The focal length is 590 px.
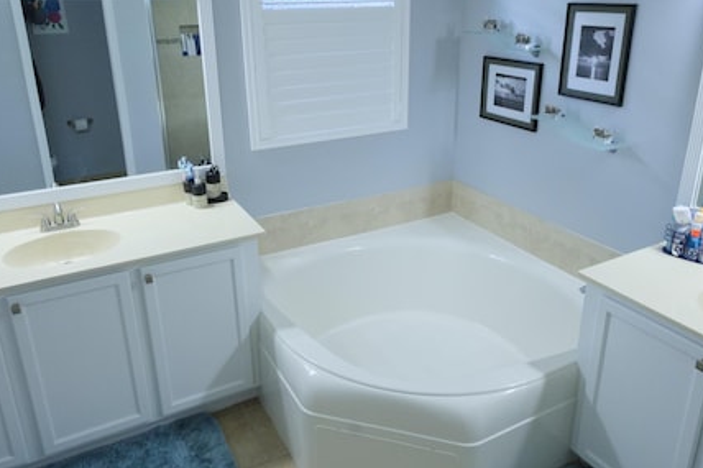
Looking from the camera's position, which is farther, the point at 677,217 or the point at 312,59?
the point at 312,59

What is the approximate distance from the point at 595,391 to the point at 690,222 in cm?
68

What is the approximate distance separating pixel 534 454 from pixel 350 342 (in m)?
1.05

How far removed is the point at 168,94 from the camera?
2486mm

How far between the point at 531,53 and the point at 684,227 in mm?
1022

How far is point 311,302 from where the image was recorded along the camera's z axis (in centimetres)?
294

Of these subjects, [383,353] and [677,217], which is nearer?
[677,217]

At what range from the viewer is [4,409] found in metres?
2.10

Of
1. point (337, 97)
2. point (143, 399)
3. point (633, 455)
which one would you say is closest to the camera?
point (633, 455)

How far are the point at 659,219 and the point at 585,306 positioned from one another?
22.2 inches

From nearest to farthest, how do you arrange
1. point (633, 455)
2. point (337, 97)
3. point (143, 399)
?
point (633, 455) → point (143, 399) → point (337, 97)

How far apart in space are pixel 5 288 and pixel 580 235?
2.26 meters

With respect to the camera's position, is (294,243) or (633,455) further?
(294,243)

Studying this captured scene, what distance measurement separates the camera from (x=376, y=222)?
3234mm

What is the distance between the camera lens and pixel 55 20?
2199mm

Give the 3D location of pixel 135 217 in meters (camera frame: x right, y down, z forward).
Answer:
(-0.90, -0.07, 2.49)

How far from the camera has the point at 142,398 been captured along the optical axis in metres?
2.35

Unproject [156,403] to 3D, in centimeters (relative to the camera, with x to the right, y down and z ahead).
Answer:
(-76, 66, 240)

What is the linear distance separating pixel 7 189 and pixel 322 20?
1.50 m

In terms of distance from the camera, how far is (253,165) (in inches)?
110

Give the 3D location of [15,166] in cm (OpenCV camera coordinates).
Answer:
(-131, -27, 232)

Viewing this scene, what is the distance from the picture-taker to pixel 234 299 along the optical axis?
2.39m

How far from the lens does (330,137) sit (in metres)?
2.91
